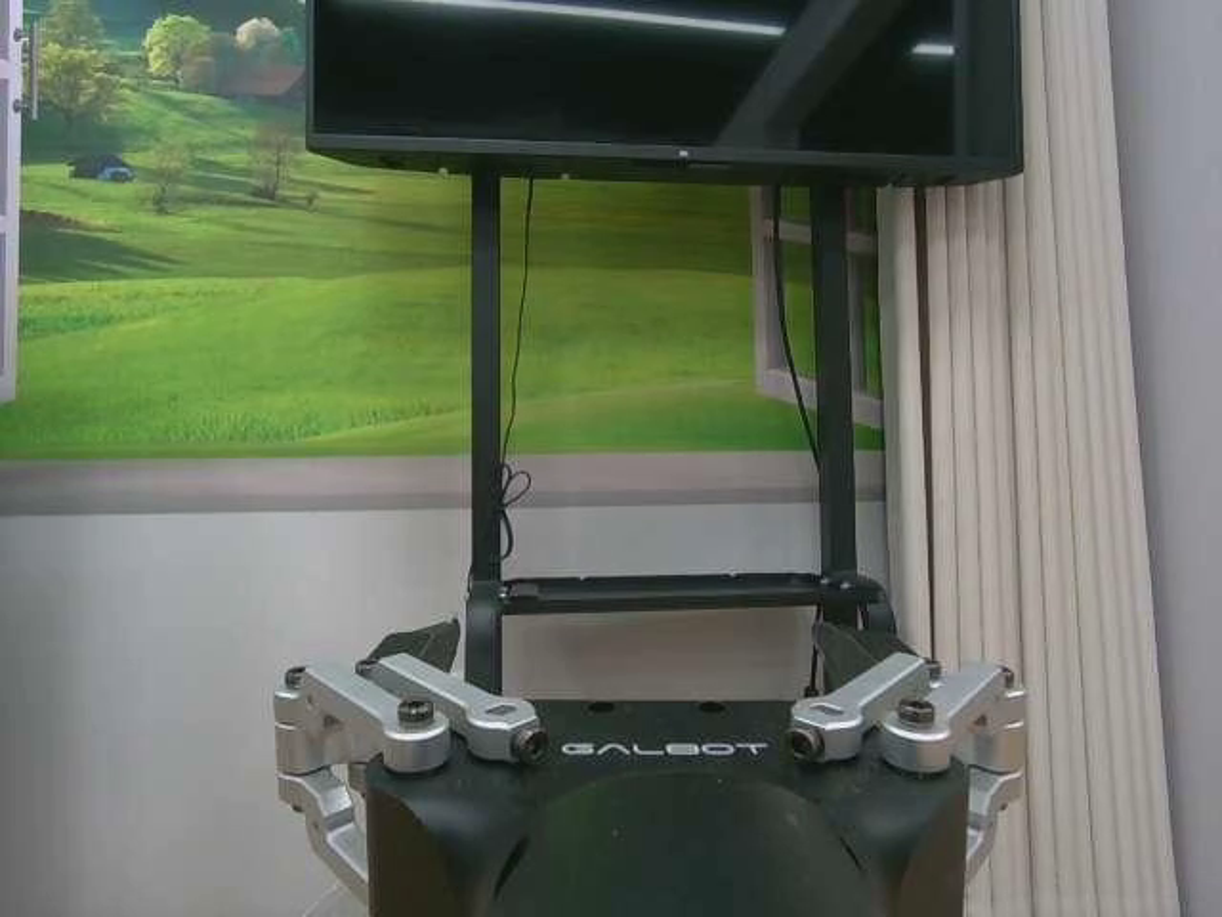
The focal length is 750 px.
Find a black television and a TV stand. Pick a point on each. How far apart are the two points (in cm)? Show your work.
Black television: pixel (669, 90), depth ≈ 97.6 cm
TV stand: pixel (846, 597), depth ≈ 95.8 cm
Difference in the image plane ≈ 69.7 cm
Depth difference = 97.6 − 95.8 = 1.8 cm
Distance = √(difference in the image plane² + depth difference²) = √(69.7² + 1.8²) = 69.7 cm
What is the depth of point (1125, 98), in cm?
115.1
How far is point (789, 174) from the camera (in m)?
1.027
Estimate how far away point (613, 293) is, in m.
1.211
